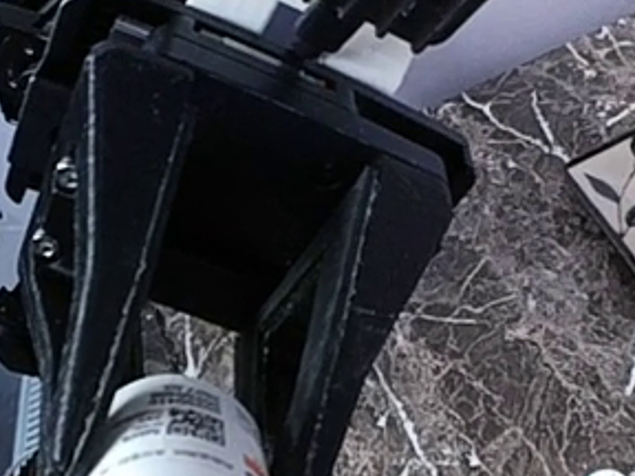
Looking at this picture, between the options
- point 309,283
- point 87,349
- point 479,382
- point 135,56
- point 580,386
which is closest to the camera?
point 87,349

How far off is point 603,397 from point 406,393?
0.130 metres

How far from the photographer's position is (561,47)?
702mm

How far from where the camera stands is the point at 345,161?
0.516 feet

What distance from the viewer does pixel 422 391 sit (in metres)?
0.486

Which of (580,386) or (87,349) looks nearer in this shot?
(87,349)

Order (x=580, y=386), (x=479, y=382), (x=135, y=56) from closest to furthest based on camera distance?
(x=135, y=56)
(x=580, y=386)
(x=479, y=382)

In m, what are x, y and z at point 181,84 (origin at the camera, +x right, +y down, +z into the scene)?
(-0.025, -0.029, 0.137)

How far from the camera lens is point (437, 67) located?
0.744 m

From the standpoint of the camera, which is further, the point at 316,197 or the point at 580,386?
the point at 580,386

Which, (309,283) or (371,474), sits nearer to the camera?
(309,283)

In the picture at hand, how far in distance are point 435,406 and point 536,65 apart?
0.377m

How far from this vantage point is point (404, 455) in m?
0.456

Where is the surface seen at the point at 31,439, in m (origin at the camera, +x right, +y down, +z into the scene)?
(-0.239, 0.169, 0.589)

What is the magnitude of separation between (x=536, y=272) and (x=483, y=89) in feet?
0.795

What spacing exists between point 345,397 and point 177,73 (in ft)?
0.219

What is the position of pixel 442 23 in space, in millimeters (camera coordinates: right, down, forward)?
(22, -37, 128)

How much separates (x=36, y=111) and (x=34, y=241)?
29mm

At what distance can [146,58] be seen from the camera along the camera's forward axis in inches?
5.41

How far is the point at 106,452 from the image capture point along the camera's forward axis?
106 millimetres

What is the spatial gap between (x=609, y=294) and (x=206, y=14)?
39.7 centimetres

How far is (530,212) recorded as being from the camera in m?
0.563

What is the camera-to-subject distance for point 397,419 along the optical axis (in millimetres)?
477
